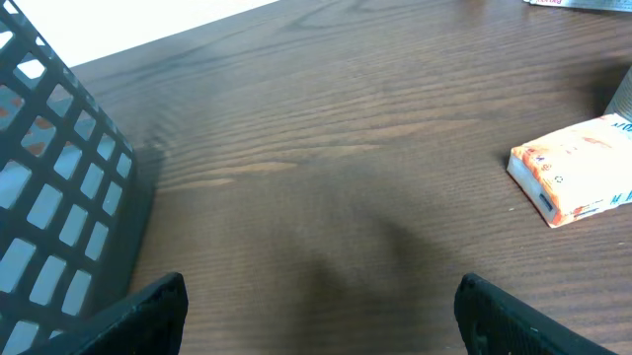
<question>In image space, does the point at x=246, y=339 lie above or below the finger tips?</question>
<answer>Below.</answer>
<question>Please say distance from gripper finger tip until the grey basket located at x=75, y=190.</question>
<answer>~19.8 cm.</answer>
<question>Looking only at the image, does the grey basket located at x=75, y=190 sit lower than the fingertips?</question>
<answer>No.</answer>
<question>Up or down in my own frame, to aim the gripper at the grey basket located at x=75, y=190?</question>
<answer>Down.</answer>
